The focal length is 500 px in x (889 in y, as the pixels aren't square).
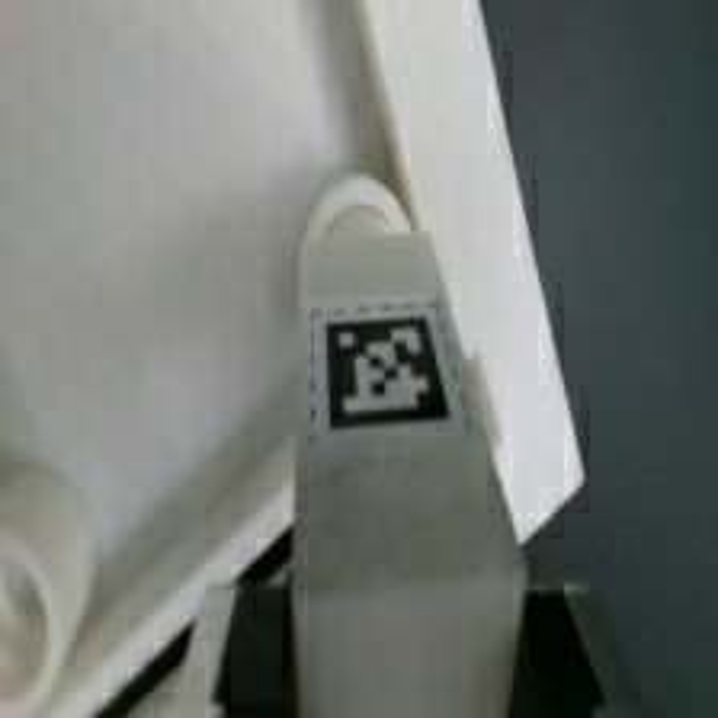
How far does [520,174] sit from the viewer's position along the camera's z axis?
0.550ft

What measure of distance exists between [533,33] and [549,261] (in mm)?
42

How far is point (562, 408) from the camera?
5.92 inches

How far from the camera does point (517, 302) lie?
0.143 metres

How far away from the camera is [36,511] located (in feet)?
0.500

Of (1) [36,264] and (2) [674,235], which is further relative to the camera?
(2) [674,235]

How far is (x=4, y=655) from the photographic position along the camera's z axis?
14.5cm

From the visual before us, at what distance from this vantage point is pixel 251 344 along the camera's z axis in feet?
0.528

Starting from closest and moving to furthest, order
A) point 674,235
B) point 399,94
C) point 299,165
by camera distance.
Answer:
point 399,94, point 299,165, point 674,235

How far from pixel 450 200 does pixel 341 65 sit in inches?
1.68

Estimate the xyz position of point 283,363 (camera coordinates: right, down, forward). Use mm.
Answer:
(-26, 2, 163)

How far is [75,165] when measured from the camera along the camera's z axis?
14.8 cm

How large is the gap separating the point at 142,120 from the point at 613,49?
148 mm

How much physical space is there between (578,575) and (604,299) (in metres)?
0.059

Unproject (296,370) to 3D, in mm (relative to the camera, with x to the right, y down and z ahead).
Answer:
(-22, 3, 163)

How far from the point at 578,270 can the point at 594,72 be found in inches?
1.45

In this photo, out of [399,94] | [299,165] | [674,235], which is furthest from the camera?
[674,235]

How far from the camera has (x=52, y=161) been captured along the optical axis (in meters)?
0.147

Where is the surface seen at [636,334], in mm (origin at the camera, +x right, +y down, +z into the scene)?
(97, -4, 181)

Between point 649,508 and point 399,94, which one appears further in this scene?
point 649,508

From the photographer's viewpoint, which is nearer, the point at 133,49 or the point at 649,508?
the point at 133,49

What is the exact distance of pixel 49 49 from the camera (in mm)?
143
